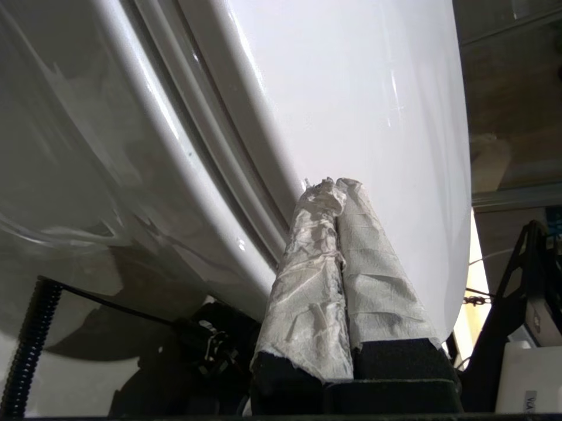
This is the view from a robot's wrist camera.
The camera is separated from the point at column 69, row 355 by 49.2 cm.
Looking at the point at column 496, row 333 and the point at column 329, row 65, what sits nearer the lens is the point at column 329, row 65.
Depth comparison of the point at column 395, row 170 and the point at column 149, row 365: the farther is the point at column 149, row 365.
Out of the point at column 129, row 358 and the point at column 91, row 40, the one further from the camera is the point at column 129, row 358.
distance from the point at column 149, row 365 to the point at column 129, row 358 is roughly 3.5 cm
